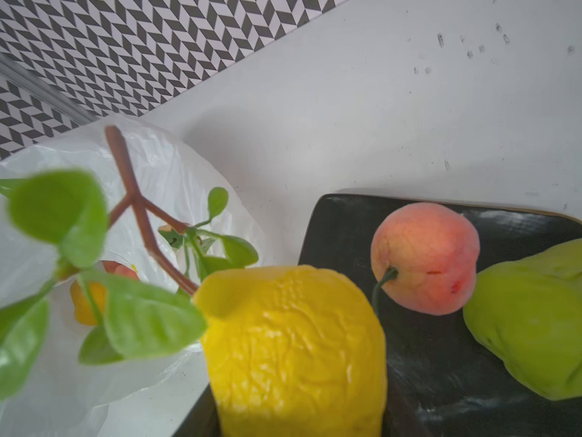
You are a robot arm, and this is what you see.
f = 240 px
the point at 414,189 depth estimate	0.222 m
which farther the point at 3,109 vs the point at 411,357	the point at 3,109
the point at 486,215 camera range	0.178 m
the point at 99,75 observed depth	0.523 m
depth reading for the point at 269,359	0.061 m
